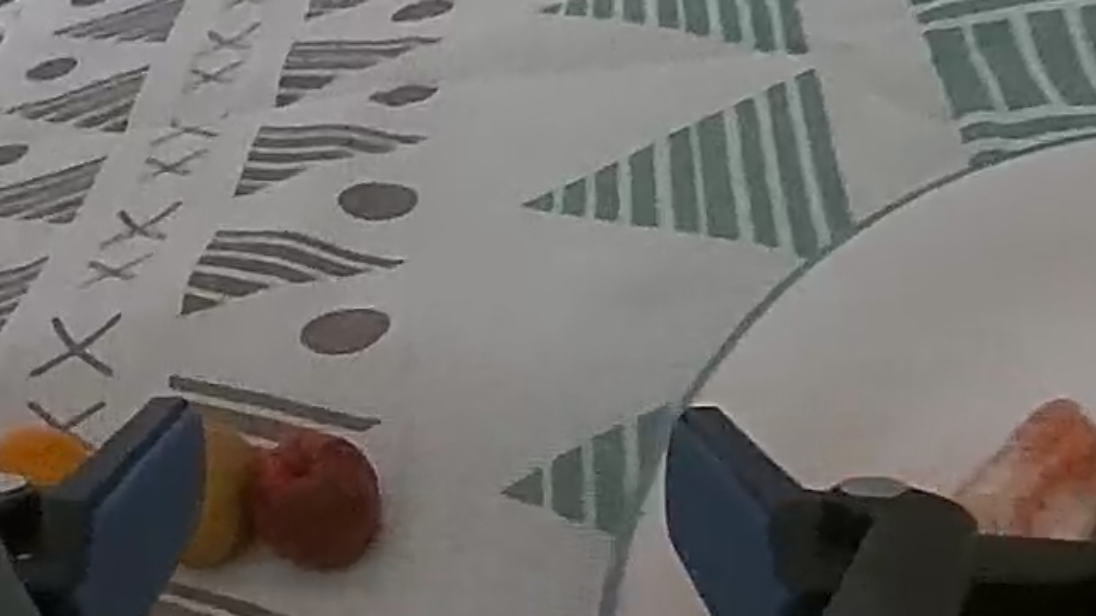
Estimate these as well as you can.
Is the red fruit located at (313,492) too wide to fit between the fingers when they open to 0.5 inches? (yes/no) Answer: yes
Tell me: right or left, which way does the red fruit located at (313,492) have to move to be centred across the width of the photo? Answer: right
